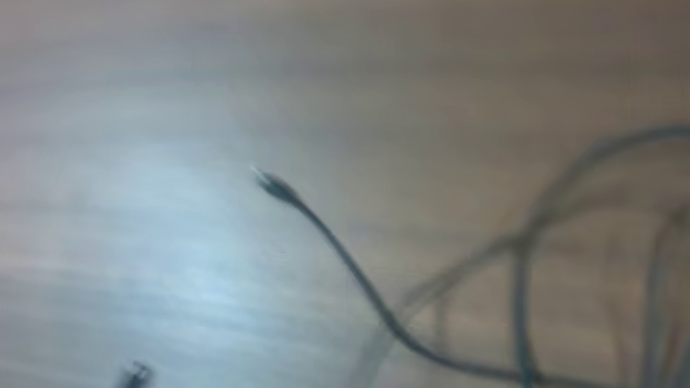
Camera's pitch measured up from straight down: 27°
